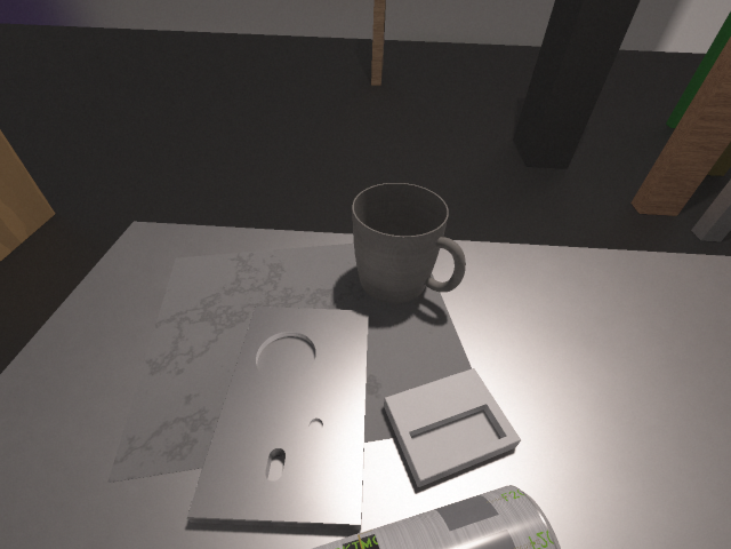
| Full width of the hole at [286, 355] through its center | 5.0 cm |
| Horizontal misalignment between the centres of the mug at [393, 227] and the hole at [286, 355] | 14.3 cm |
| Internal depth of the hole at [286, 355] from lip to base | 0.7 cm |
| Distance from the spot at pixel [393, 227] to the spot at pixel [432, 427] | 20.7 cm |
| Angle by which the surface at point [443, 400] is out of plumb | 90° |
